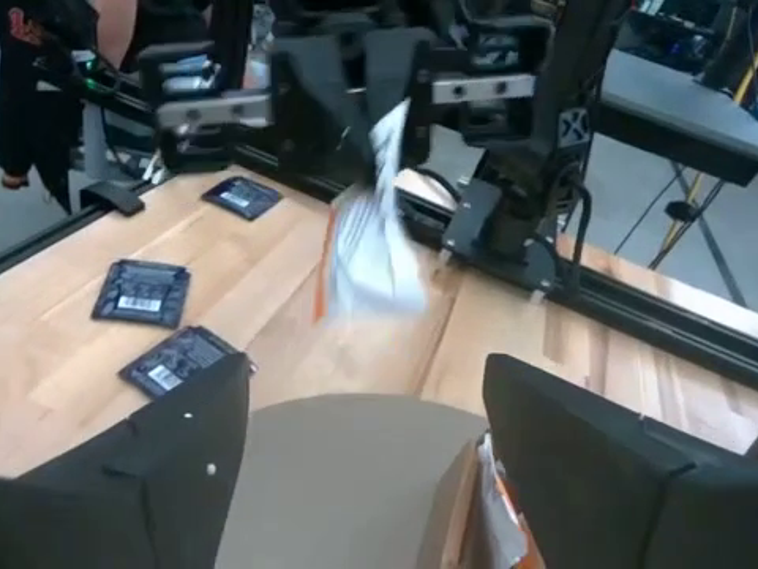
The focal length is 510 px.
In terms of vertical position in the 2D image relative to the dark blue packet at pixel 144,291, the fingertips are further down.
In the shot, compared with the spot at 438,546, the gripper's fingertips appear higher.
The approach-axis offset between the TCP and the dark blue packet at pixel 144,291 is 11.5 in.
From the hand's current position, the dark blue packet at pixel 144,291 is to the left.
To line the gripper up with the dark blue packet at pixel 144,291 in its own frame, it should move 6.2 in to the left and 3.7 in down.
